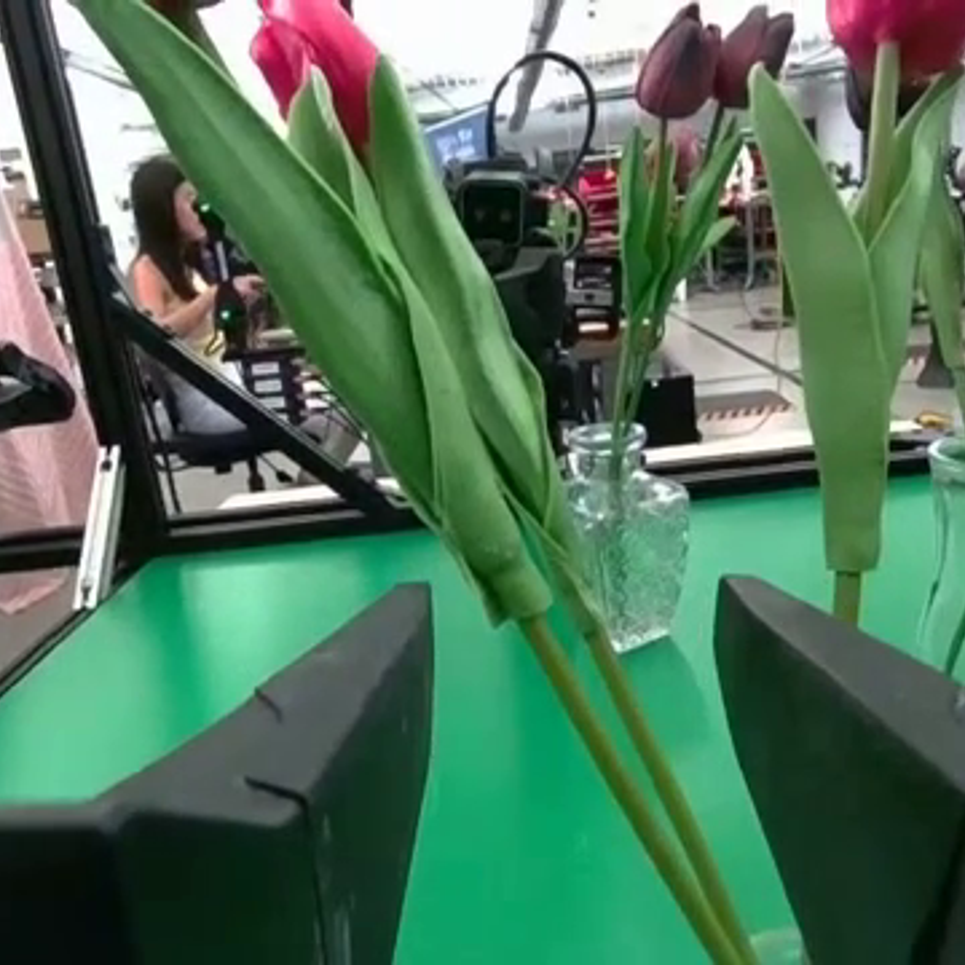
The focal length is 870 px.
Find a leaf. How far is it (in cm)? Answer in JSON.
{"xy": [824, 255], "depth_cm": 17.5}
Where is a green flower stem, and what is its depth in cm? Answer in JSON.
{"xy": [540, 633], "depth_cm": 14.7}
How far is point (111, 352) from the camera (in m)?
0.75
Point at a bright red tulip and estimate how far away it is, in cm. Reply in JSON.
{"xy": [288, 44], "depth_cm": 16.4}
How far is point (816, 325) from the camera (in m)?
0.18
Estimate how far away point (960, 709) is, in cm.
6.9
